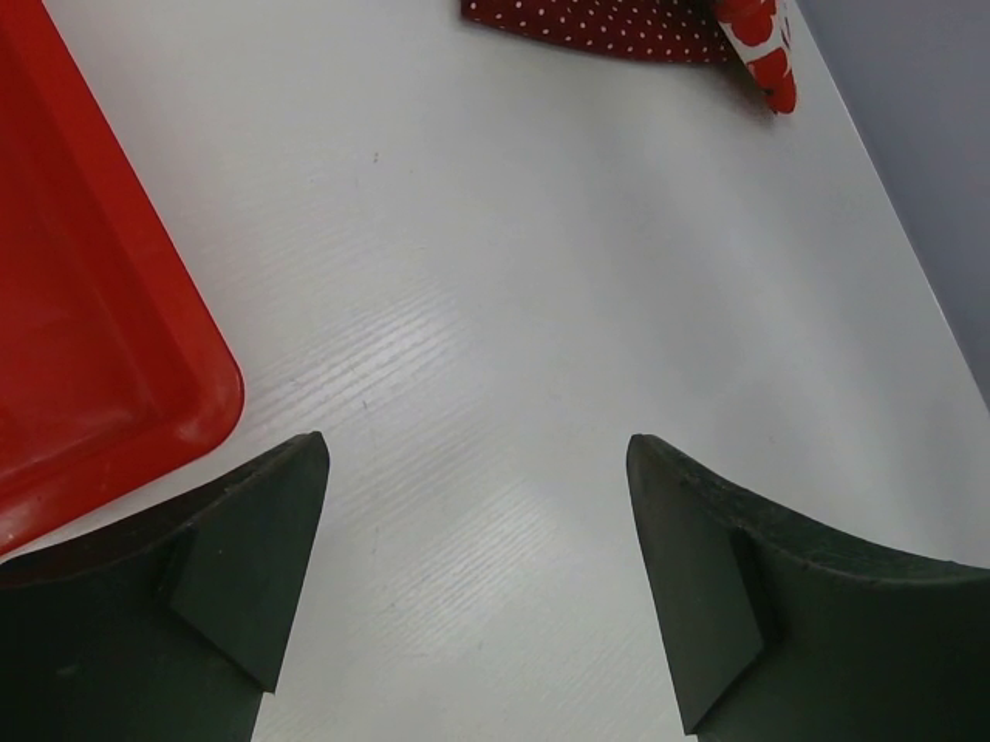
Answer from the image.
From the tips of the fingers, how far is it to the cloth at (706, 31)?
About 0.427 meters from the cloth at (706, 31).
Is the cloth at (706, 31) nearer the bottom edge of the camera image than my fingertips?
No.
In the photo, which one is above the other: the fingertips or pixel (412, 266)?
In the photo, pixel (412, 266) is above the fingertips.
